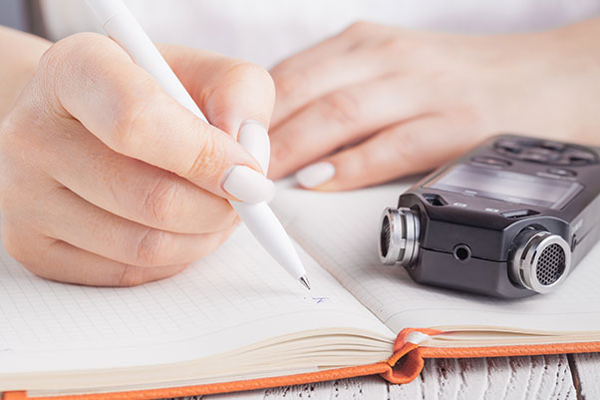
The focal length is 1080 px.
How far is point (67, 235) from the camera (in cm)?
29.2
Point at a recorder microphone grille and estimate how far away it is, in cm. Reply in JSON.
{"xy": [539, 260], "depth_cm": 28.0}
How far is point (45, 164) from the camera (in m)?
0.28
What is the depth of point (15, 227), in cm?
29.8
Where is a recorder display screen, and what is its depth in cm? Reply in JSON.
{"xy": [506, 187], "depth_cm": 32.0}
